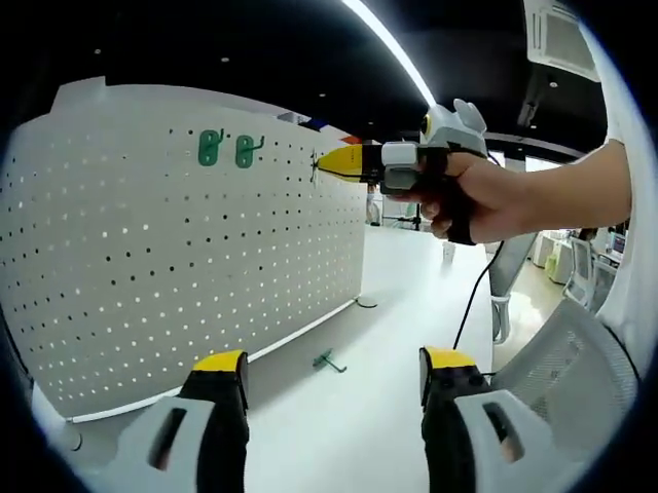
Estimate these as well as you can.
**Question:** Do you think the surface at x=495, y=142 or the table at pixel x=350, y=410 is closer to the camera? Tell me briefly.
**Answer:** the table at pixel x=350, y=410

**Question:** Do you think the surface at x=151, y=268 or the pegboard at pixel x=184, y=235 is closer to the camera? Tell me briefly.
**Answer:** the surface at x=151, y=268

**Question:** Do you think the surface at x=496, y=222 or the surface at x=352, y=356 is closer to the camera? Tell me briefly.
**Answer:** the surface at x=496, y=222

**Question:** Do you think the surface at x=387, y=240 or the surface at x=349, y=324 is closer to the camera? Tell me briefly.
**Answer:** the surface at x=349, y=324

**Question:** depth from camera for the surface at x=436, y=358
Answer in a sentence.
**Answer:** That's 0.086 meters.

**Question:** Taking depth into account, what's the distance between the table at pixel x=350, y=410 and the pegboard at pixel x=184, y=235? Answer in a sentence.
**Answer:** It's about 0.295 meters.

